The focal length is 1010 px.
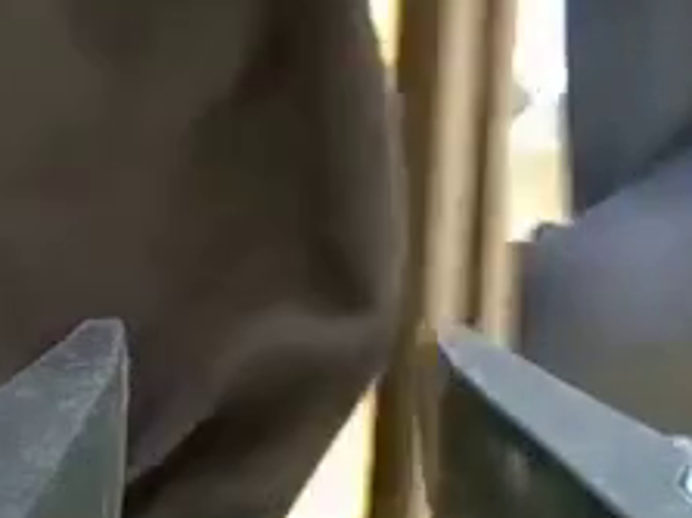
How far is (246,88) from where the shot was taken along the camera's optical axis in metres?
0.162

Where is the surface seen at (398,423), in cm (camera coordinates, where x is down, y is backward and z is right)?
(2.8, -18.3, 0.8)

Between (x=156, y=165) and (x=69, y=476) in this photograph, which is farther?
(x=156, y=165)

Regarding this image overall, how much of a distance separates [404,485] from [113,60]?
0.090 meters

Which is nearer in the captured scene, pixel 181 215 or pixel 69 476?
pixel 69 476

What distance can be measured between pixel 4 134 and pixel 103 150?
0.63 inches

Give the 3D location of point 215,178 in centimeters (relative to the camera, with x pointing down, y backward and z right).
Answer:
(-1.3, -16.1, -2.1)

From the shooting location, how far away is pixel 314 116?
0.536ft

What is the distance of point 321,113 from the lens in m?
0.163

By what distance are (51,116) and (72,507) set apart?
0.086 meters

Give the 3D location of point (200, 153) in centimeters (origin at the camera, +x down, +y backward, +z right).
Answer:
(-1.7, -16.0, -2.4)

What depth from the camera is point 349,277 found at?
0.549 feet

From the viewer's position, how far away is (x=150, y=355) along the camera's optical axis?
6.03 inches

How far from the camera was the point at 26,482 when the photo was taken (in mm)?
66

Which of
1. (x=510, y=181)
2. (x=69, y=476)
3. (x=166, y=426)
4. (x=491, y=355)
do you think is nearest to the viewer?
(x=69, y=476)

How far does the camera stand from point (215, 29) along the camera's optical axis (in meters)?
0.160

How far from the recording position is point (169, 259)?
15.7cm

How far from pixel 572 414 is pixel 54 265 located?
0.288ft

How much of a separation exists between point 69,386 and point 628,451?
0.143 ft

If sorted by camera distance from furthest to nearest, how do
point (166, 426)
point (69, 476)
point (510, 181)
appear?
point (510, 181), point (166, 426), point (69, 476)

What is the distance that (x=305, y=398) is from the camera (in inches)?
6.49

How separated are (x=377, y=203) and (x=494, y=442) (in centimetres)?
8.6
